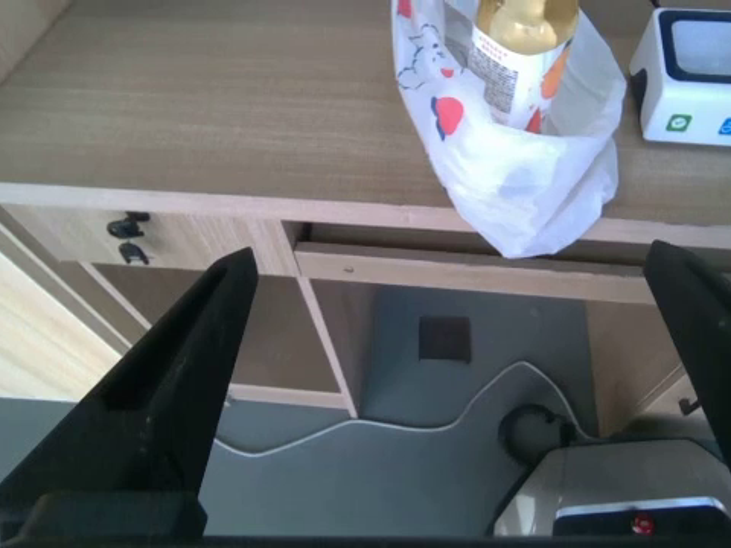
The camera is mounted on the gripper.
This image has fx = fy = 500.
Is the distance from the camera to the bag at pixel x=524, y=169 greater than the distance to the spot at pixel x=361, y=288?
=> no
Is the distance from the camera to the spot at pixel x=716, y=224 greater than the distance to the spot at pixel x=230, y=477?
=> no
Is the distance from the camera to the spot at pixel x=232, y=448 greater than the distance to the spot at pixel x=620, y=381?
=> yes
